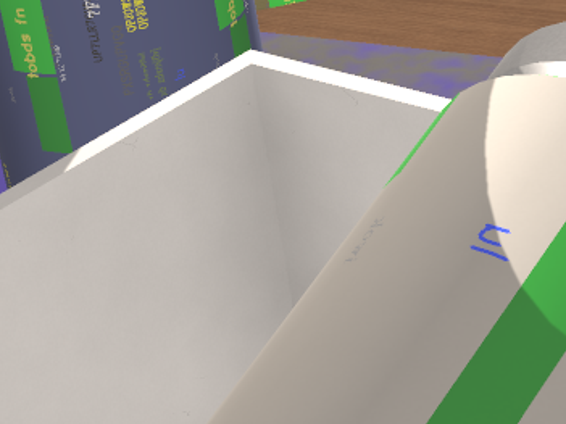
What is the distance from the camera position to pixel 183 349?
0.557 metres

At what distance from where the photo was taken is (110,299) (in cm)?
53.3

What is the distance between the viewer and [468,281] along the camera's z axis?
0.342m

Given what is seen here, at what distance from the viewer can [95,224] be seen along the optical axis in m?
0.523

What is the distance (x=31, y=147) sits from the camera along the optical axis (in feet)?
2.117

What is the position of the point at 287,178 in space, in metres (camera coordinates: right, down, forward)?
(0.001, -0.009, 0.561)

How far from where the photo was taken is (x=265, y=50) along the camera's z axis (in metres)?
0.852

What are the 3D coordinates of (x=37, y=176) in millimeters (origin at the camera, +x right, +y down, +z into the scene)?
(-59, -8, 512)

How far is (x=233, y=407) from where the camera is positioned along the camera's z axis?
34.8 cm

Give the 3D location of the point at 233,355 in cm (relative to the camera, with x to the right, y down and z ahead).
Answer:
(-1.3, 3.8, 57.2)

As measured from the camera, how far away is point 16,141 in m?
0.649

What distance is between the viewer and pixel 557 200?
13.76 inches
